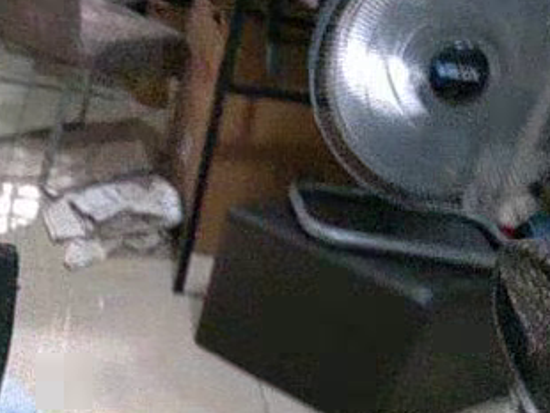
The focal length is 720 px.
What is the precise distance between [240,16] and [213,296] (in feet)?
1.58

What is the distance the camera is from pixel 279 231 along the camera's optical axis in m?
1.15

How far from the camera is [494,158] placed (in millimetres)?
1135

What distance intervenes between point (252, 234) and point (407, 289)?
10.08 inches

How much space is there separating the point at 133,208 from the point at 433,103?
0.67 metres

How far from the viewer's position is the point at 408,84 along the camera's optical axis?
1117 millimetres

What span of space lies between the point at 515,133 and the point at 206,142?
52.3cm

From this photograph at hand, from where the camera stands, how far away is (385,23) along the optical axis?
110.8 cm

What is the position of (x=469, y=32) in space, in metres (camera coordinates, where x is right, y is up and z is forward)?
(0.286, 0.257, 1.098)

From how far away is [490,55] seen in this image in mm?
1095

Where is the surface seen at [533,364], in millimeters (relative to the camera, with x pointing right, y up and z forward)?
(32, -20, 94)

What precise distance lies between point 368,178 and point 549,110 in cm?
28.3

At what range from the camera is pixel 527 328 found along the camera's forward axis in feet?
0.31

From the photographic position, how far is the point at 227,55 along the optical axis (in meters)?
1.24

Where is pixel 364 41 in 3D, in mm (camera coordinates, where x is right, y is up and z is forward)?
(134, 250, 1113)

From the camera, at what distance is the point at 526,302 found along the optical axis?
0.10 m

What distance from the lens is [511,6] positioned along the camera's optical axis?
110.0cm
